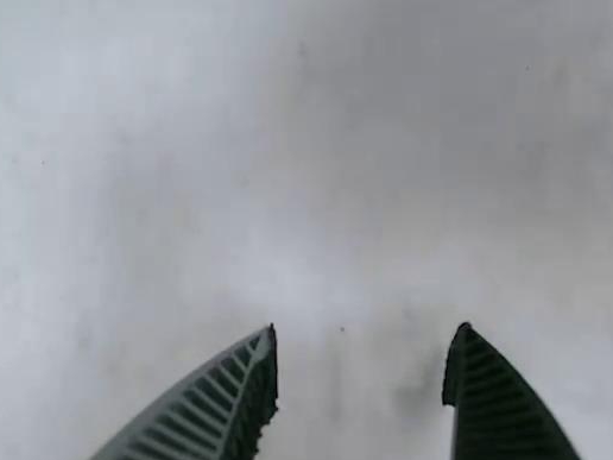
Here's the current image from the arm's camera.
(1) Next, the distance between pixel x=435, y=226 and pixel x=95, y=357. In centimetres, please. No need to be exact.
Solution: about 12 centimetres
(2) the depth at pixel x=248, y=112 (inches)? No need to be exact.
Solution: about 7 inches
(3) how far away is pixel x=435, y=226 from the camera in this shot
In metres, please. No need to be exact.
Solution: about 0.15 metres
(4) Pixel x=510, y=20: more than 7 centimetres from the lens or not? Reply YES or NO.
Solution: YES
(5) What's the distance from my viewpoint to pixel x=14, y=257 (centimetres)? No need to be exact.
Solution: about 20 centimetres
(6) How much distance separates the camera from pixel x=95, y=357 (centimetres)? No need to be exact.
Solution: about 18 centimetres
